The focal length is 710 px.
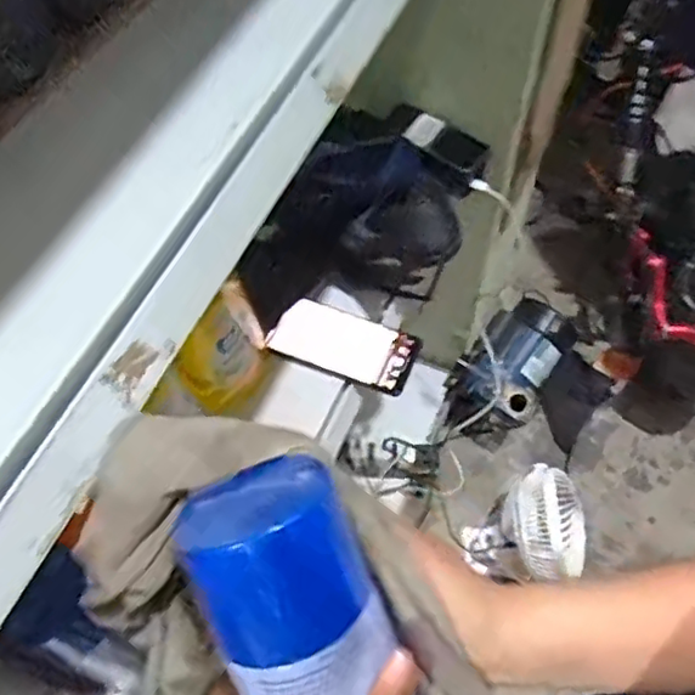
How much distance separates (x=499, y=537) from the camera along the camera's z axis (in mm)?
1153

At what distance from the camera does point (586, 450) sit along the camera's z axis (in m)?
1.32

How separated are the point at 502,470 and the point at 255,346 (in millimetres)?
757

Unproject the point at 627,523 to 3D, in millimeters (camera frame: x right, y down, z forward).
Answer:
(498, 312, 1267)

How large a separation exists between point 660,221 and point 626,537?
0.56 metres

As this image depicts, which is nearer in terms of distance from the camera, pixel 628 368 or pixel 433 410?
pixel 433 410

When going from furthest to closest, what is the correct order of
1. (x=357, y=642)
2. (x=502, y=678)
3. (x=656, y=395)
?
(x=656, y=395) > (x=502, y=678) > (x=357, y=642)

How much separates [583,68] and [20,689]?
1125mm

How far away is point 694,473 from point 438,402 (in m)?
0.51

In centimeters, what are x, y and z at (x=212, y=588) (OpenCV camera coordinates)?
(-4.9, 8.7, 25.8)

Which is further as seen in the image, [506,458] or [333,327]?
[506,458]

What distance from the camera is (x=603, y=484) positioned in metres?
1.30

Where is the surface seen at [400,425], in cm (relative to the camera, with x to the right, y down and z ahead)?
(9.4, 14.0, 127.1)

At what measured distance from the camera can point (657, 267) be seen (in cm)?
108.1

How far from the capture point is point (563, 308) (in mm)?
1461

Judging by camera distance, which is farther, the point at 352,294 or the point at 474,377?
the point at 474,377

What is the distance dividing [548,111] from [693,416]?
0.77 meters

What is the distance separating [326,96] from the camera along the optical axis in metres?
0.39

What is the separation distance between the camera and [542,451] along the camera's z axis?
134.5 centimetres

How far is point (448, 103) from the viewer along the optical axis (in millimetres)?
830

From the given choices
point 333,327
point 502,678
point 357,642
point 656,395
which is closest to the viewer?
point 357,642

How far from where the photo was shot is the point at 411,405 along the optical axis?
126.5 cm

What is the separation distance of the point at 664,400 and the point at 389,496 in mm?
591
